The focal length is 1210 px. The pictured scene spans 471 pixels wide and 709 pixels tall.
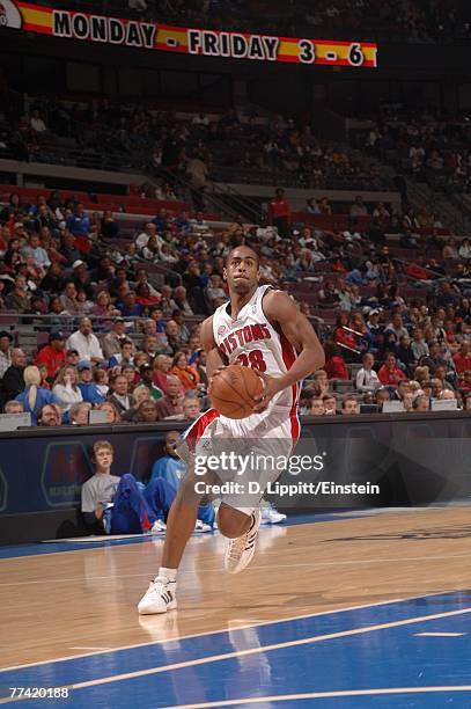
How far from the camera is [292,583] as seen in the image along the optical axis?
8781mm

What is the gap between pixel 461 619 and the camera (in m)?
6.75

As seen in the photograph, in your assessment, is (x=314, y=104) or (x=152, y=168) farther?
(x=314, y=104)

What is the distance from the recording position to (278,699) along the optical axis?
4914mm

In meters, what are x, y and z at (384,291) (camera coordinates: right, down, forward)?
(3.03, -1.28, 24.64)

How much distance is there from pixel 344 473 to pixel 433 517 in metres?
1.80

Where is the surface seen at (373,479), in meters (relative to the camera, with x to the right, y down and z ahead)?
(1.77, 1.60, 15.61)

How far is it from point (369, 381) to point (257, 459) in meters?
12.1

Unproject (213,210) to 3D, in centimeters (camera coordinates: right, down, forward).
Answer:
(-55, -362, 3050)

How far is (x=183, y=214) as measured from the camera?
1009 inches

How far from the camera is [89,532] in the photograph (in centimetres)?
1281

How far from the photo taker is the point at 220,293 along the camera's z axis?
2109cm

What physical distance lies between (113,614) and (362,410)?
9.14 m

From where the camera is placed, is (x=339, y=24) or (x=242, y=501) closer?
(x=242, y=501)

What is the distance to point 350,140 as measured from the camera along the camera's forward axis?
3772 cm

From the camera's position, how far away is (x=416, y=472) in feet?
51.9

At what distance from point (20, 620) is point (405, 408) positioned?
32.3 ft

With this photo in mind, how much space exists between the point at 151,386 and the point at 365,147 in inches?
900

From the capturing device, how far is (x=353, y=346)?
70.3ft

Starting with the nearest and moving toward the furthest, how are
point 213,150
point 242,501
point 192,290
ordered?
point 242,501, point 192,290, point 213,150

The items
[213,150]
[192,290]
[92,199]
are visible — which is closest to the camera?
[192,290]

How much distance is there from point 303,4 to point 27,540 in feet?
90.3
